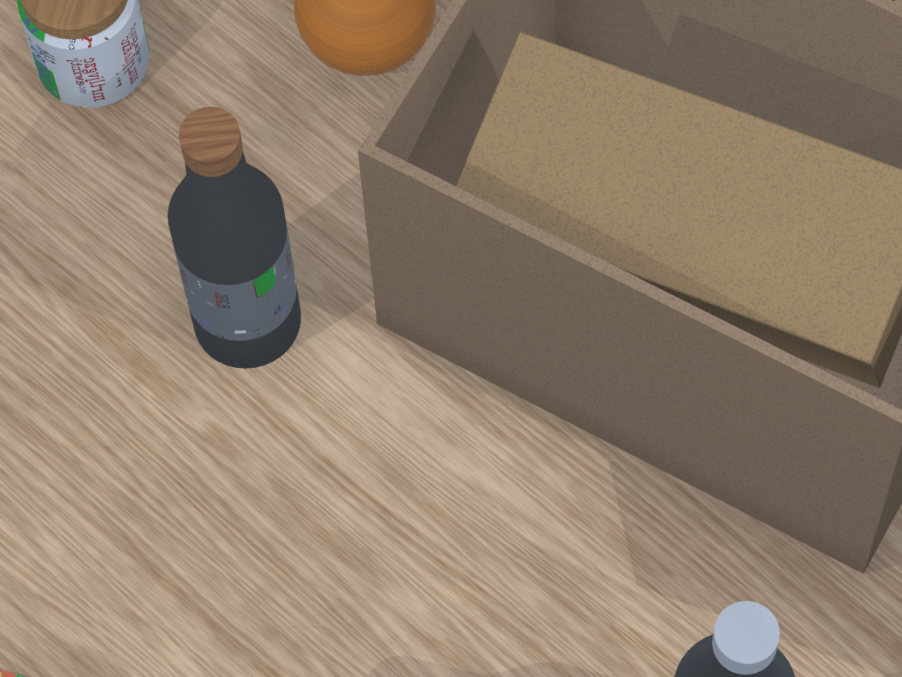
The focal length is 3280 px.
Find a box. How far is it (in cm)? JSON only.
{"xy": [700, 203], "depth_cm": 161.1}
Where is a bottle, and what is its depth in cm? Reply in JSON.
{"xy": [232, 247], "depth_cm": 166.6}
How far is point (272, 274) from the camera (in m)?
1.709
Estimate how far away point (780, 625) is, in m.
1.740
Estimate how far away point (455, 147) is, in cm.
176.1
